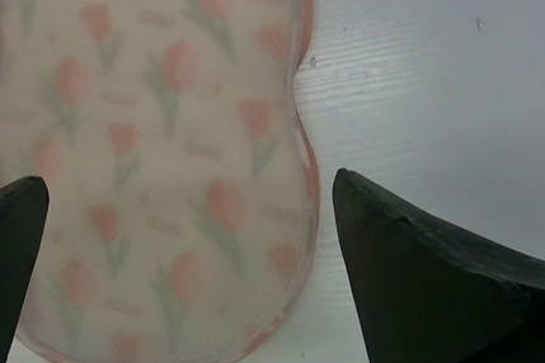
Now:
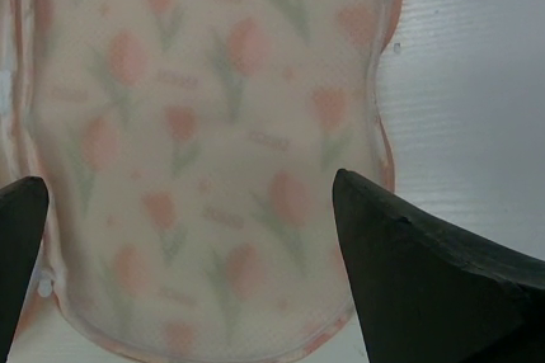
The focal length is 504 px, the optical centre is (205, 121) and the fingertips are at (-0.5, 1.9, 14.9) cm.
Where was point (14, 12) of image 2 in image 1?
out of view
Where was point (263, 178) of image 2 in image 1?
[200, 187]
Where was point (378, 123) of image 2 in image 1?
[300, 129]
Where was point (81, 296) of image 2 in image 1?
[31, 311]
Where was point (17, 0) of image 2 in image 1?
out of view
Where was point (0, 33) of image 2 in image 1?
out of view
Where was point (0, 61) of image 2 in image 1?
out of view
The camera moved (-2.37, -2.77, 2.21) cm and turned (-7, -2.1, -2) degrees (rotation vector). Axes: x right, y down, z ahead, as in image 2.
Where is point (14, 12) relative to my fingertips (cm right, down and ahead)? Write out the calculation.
Match in image 1: out of view, so can't triangulate
Estimated depth ≈ 26.5 cm
Right of the camera = (x − centre x) × depth ÷ focal length = (14 − 205) × 26.5 ÷ 504 = -10.0 cm
Down from the camera = (y − centre y) × depth ÷ focal length = (12 − 121) × 26.5 ÷ 504 = -5.7 cm
Offset = (right, down, depth) − fingertips = (-10.0, -5.7, 26.5) − (-0.5, 1.9, 14.9) = (-9.5, -7.6, 11.6) cm
Would closing now pinch that exact spot? no
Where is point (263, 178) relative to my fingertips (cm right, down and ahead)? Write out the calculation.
Match in image 1: (200, 187)
Lens distortion: small
With the camera's turn undone = (200, 187) rotated by (7, 2.1, 2) degrees = (217, 125)
Disparity in y = 125 − 178 = -53 px
Pixels from centre = 125 − 121 = 4 px
Depth = (focal length × move down − pixels from centre × move ahead) ÷ disparity = (504 × (-2.77) − 4 × 2.21) ÷ (-53) = (-1396.08 − 8.84) ÷ (-53) = -1404.92 ÷ (-53) = 26.5 cm
Right of the camera = (x − centre x) × depth ÷ focal length = (263 − 205) × 26.5 ÷ 504 = 3.0 cm
Down from the camera = (y − centre y) × depth ÷ focal length = (178 − 121) × 26.5 ÷ 504 = 3.0 cm
Offset = (right, down, depth) − fingertips = (3.0, 3.0, 26.5) − (-0.5, 1.9, 14.9) = (3.5, 1.1, 11.6) cm
Would closing now pinch that exact spot? no
